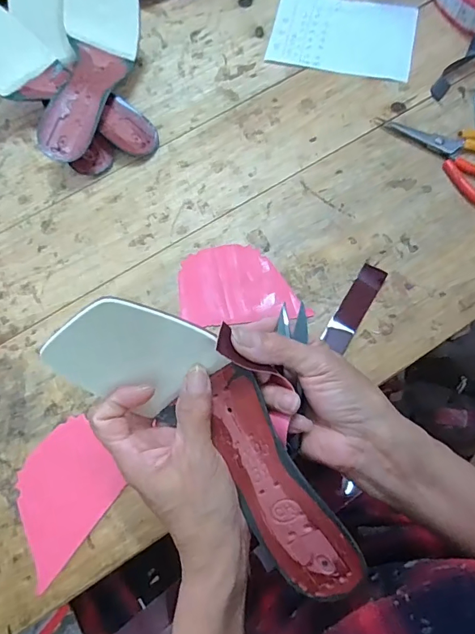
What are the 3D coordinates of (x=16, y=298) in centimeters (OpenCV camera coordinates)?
(-23.3, -1.9, 45.2)

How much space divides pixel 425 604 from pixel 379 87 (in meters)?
0.54

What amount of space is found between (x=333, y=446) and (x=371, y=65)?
494 millimetres

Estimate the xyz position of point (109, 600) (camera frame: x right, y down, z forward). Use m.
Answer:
(-0.130, 0.289, 0.438)

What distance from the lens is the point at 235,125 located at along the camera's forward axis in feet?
1.70

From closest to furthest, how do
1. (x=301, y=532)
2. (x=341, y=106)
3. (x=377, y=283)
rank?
(x=301, y=532) → (x=377, y=283) → (x=341, y=106)

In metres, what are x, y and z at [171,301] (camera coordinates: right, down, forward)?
(-0.068, -0.016, 0.441)

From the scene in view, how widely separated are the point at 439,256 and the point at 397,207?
7.0cm

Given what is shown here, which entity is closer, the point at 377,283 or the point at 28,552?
the point at 28,552

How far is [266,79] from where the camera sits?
0.54 m

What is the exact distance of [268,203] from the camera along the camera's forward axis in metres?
0.48

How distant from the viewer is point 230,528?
0.26 m

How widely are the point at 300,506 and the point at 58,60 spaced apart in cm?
55.9

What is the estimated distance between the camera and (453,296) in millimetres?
435

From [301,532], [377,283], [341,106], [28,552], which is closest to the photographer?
[301,532]

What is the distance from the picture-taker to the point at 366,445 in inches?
10.67

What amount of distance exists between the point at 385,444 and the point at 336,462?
3.3 cm

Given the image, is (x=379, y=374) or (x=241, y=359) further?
(x=379, y=374)

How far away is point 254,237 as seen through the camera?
46.5 cm

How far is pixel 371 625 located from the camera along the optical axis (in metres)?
0.24

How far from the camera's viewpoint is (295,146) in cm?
50.4

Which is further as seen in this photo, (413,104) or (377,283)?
(413,104)

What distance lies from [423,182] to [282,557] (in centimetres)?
41.0
